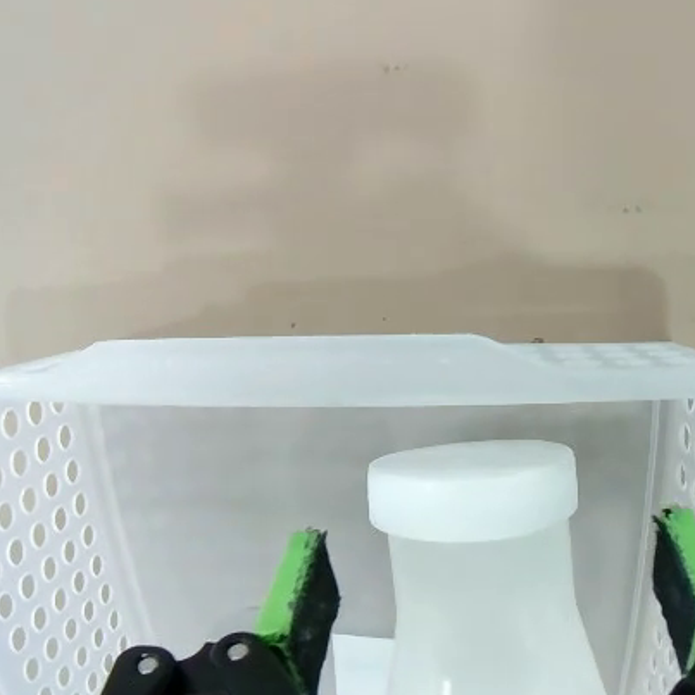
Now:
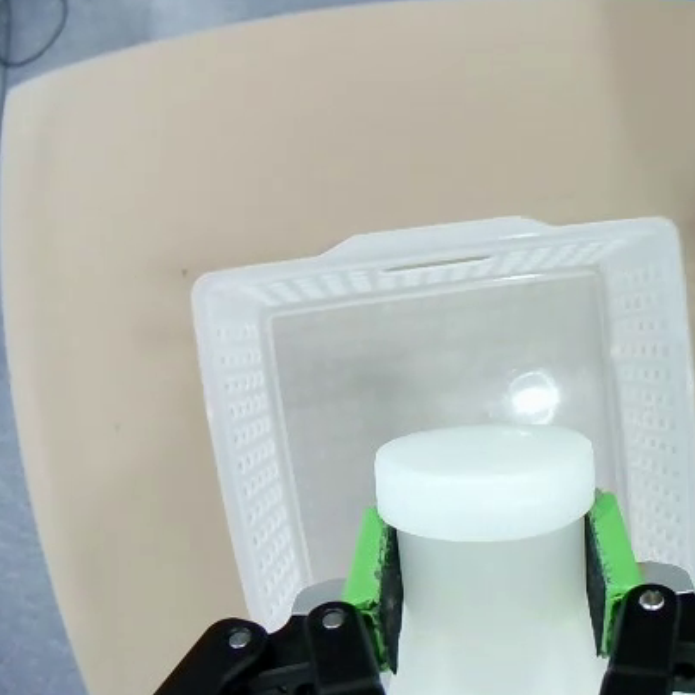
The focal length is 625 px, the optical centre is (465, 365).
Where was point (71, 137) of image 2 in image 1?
out of view
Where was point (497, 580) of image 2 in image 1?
moved
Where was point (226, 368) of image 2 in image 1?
out of view
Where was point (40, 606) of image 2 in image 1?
hidden
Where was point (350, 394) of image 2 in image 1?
[209, 498]
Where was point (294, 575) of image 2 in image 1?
out of view
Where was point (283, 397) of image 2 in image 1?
[114, 485]
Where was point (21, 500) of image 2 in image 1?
hidden
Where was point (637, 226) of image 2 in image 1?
out of view
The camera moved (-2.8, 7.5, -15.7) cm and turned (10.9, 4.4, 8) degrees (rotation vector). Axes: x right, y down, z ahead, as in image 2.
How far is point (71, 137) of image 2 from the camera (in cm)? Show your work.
Same point in image 1: out of view, so can't triangulate
Estimated depth ≈ 30.6 cm
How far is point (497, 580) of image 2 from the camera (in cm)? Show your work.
Same point in image 1: it moved, so can't triangulate
Estimated depth ≈ 12.5 cm
